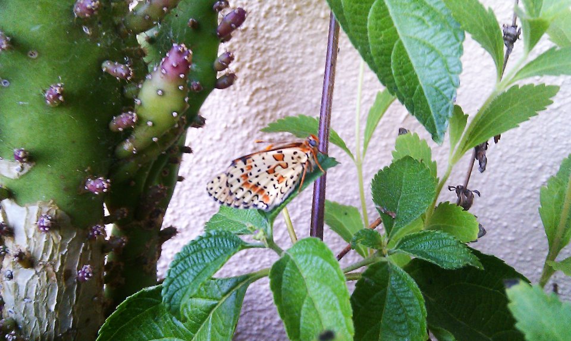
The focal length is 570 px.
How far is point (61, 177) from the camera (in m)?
0.125
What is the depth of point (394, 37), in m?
0.111
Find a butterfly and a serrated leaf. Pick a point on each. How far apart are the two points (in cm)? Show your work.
Butterfly: pixel (266, 175), depth ≈ 12.9 cm
Serrated leaf: pixel (507, 113), depth ≈ 13.6 cm
Gap across the image ≈ 5.9 cm
Depth gap = 13.6 - 12.9 = 0.7 cm
Straight-line distance = √(gap across the image² + depth gap²) = √(5.9² + 0.7²) = 5.9 cm
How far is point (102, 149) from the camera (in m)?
0.128
